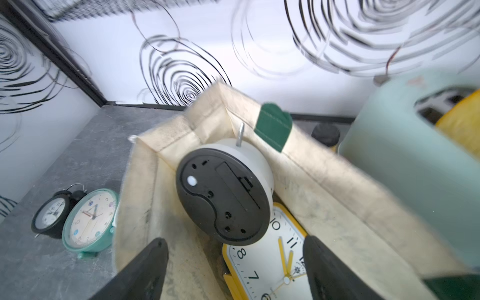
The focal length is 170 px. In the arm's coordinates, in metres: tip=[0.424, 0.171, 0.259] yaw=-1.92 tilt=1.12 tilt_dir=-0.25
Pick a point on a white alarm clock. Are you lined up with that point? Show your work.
White alarm clock: at (223, 192)
Spot straight below the gripper: (259, 265)
Error right in the picture: about -0.026 m
Error up in the picture: about 0.057 m
Picture right, in the arm's axes = (cos(yaw), sin(yaw)) = (cos(-1.92), sin(-1.92)) = (-0.342, -0.940)
Picture up, in the arm's axes = (-sin(yaw), cos(yaw)) = (0.940, -0.342)
Move = error right * picture right + error up * picture up = -0.026 * (-0.342, -0.940) + 0.057 * (0.940, -0.342) = (0.062, 0.005) m
Target = tip + move = (0.424, 0.171) + (0.062, 0.005) = (0.486, 0.176) m
Length of the move = sqrt(0.062^2 + 0.005^2) = 0.062 m
Lined up (within 0.02 m)? 0.062 >= 0.02, so no
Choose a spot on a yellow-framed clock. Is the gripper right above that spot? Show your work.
Yellow-framed clock: at (272, 262)
Spot straight below the gripper: (259, 265)
Error right in the picture: about 0.016 m
Error up in the picture: about 0.003 m
Picture right, in the arm's axes = (cos(yaw), sin(yaw)) = (cos(-1.92), sin(-1.92)) = (-0.342, -0.940)
Picture up, in the arm's axes = (-sin(yaw), cos(yaw)) = (0.940, -0.342)
Move = error right * picture right + error up * picture up = 0.016 * (-0.342, -0.940) + 0.003 * (0.940, -0.342) = (-0.003, -0.016) m
Target = tip + move = (0.424, 0.171) + (-0.003, -0.016) = (0.421, 0.155) m
Length of the move = sqrt((-0.003)^2 + (-0.016)^2) = 0.016 m
Lined up (within 0.02 m)? 0.016 < 0.02, so yes
